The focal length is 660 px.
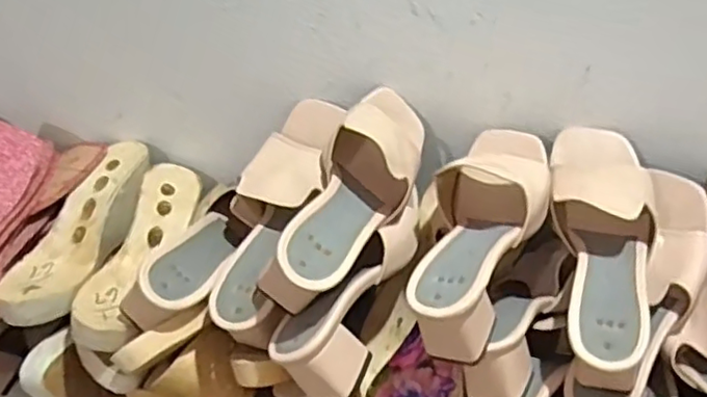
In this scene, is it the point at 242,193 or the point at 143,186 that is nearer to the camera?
the point at 242,193

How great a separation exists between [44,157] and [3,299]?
0.580 feet

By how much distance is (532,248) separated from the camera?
0.693 meters

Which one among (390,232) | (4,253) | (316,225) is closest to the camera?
(316,225)

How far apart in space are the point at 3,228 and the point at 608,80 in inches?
23.22

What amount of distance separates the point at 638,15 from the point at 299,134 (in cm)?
32.6

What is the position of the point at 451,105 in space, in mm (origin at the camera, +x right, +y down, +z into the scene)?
(93, -88, 630)

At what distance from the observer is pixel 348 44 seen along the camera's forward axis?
61.5cm

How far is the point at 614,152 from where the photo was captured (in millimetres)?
607

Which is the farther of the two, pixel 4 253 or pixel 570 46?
pixel 4 253

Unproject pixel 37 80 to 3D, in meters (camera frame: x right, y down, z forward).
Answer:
(-0.355, -0.133, 0.747)

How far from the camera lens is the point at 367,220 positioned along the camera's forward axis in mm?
541

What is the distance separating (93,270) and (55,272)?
0.038 meters

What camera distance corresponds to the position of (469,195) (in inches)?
24.04

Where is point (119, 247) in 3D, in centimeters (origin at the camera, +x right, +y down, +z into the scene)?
(-23.8, 5.0, 67.3)

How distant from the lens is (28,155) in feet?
2.224

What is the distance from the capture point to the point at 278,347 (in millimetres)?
513

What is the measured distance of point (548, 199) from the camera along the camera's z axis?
557 millimetres

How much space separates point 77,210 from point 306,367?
1.089ft

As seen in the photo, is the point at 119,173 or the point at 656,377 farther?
the point at 119,173

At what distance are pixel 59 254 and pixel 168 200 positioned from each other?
11.8 cm

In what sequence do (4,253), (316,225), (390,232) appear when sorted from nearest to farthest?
(316,225)
(390,232)
(4,253)

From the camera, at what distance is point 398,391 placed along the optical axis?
1.817ft
